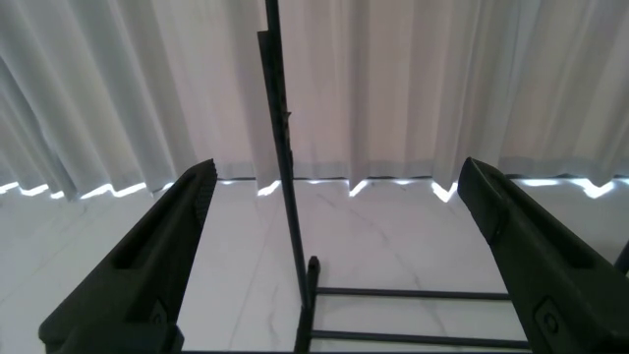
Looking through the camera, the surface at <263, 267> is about 44 inches away.
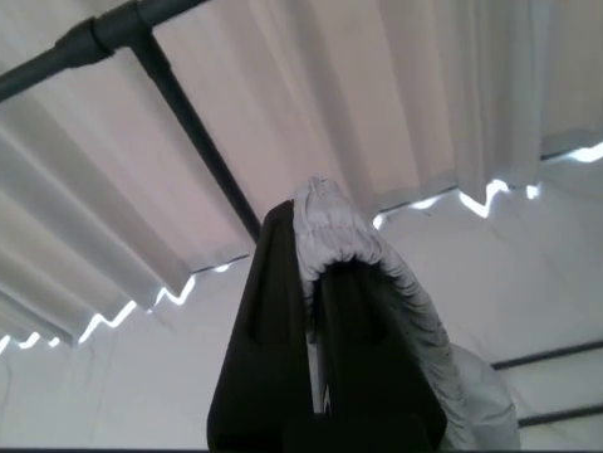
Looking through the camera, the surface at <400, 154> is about 56 inches away.
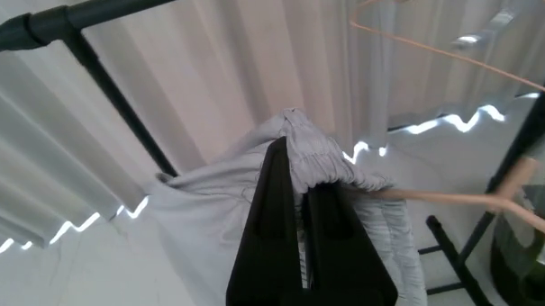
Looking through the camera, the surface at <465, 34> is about 49 inches away.
